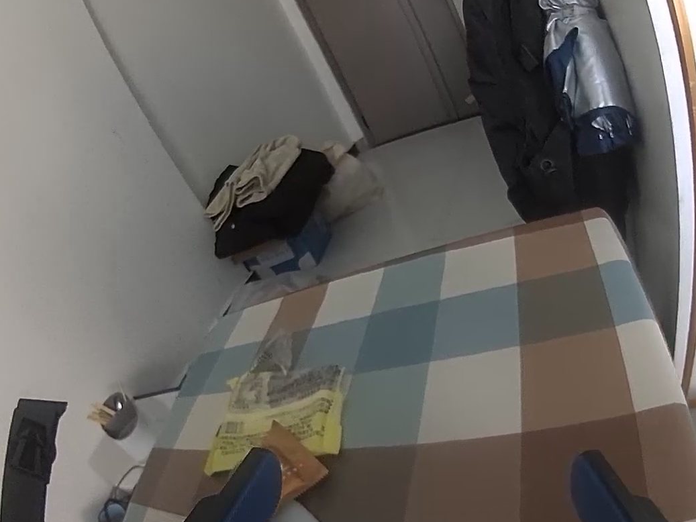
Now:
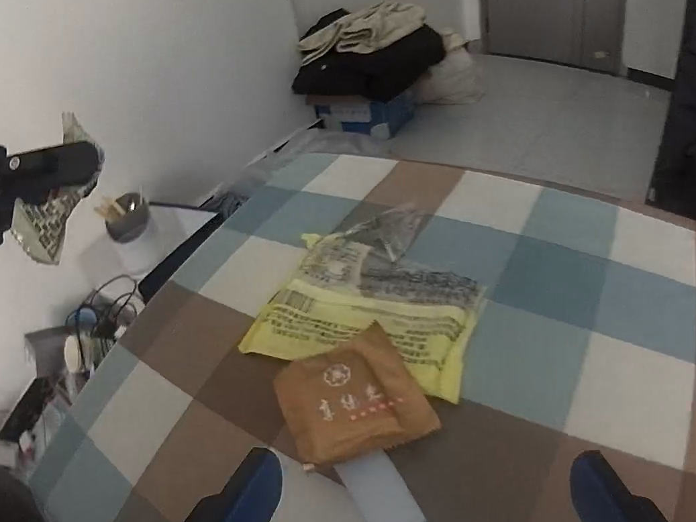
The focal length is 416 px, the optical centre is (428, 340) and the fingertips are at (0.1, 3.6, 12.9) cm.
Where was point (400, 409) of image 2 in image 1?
[301, 470]
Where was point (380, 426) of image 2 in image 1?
[290, 486]
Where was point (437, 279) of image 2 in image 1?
[313, 375]
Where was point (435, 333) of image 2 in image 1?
[314, 413]
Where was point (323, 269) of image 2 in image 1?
[242, 400]
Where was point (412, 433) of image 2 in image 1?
[309, 483]
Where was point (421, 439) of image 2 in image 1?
[317, 485]
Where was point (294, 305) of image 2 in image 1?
[231, 431]
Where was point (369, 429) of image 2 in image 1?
[284, 490]
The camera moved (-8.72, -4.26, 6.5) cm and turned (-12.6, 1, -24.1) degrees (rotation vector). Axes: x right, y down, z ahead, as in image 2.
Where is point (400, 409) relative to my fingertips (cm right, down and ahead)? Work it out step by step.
Same point in image 1: (301, 470)
Lens distortion: too large to triangulate
Depth ≈ 18.5 cm
Right of the camera = (x - centre x) · depth / focal length = (400 - 428) · 18.5 / 416 = -1.2 cm
Down from the camera = (y - centre y) · depth / focal length = (409 - 340) · 18.5 / 416 = 3.1 cm
From the fingertips = (right, down, depth) - fingertips = (-1.2, 3.1, 18.5) - (0.1, 3.6, 12.9) = (-1.3, -0.5, 5.6) cm
If I closed now, would that point be between the fingertips? no
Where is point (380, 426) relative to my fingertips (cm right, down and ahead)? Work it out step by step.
Same point in image 1: (290, 486)
Lens distortion: too large to triangulate
Depth ≈ 17.8 cm
Right of the camera = (x - centre x) · depth / focal length = (380 - 428) · 17.8 / 416 = -2.1 cm
Down from the camera = (y - centre y) · depth / focal length = (426 - 340) · 17.8 / 416 = 3.7 cm
From the fingertips = (right, down, depth) - fingertips = (-2.1, 3.7, 17.8) - (0.1, 3.6, 12.9) = (-2.2, 0.1, 4.9) cm
If I closed now, would that point be between the fingertips? no
